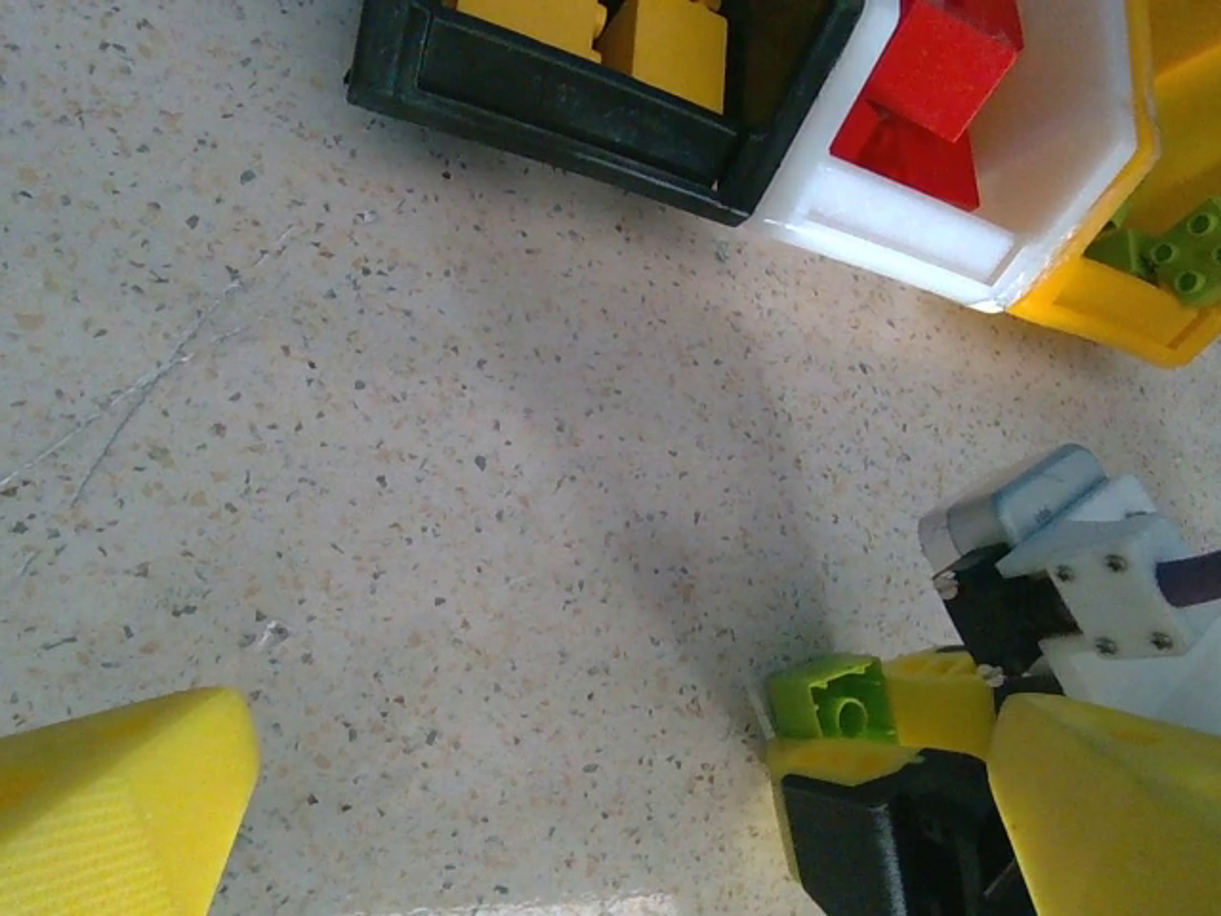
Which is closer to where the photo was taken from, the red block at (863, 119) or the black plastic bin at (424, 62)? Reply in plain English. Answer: In the comparison between the red block at (863, 119) and the black plastic bin at (424, 62), the closer to the camera is the black plastic bin.
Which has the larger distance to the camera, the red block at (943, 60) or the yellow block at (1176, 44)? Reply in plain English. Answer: Ranking the red block at (943, 60) and the yellow block at (1176, 44) by depth, the farther comes out as the yellow block.
